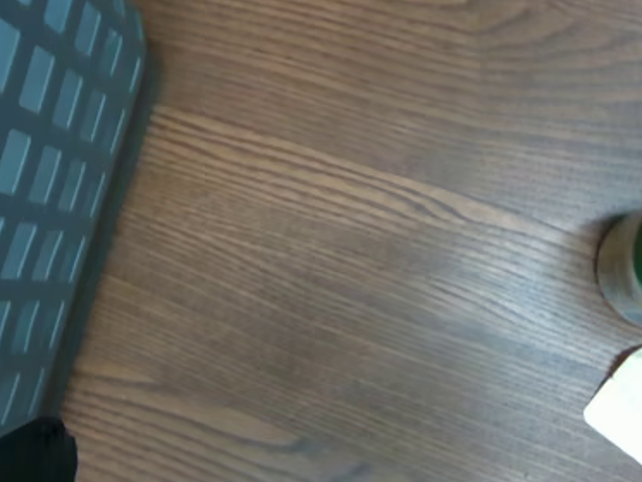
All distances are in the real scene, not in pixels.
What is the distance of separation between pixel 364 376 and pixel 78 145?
0.191m

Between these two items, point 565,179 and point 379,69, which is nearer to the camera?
point 565,179

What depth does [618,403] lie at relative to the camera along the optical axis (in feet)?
0.938

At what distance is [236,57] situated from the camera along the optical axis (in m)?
0.362

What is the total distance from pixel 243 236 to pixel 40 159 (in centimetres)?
12.0

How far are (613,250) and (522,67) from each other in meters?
0.124

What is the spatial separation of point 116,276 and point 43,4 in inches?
6.64

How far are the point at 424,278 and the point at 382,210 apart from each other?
46mm

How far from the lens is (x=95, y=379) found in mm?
351

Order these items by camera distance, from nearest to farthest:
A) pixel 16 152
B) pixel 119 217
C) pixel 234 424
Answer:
pixel 16 152 → pixel 234 424 → pixel 119 217

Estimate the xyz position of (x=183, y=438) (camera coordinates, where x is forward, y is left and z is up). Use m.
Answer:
(0.335, 0.080, -0.116)

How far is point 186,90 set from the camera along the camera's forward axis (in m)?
0.365

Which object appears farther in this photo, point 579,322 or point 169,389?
point 169,389

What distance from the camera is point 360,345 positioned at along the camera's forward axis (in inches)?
12.62

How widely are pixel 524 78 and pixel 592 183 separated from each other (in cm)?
7.4

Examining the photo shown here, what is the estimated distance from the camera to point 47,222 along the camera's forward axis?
274mm

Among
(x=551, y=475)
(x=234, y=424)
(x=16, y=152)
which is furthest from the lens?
(x=234, y=424)

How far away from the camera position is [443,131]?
0.328 meters

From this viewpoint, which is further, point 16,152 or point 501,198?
point 501,198

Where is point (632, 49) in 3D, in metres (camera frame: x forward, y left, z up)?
(0.312, -0.182, 0.112)

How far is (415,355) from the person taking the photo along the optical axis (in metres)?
0.313

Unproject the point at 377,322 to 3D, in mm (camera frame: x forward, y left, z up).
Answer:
(320, -33, -47)

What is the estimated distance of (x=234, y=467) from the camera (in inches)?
12.84
